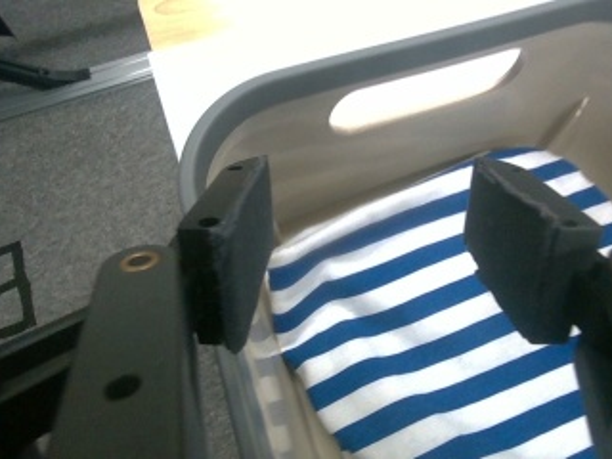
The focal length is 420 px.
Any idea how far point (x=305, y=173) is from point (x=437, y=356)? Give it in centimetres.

9.3

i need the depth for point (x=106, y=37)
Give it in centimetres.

126.0

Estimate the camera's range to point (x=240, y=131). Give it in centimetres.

14.1

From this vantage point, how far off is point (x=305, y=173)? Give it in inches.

7.0

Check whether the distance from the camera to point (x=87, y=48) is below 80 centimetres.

nope

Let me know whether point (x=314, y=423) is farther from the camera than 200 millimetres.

nope

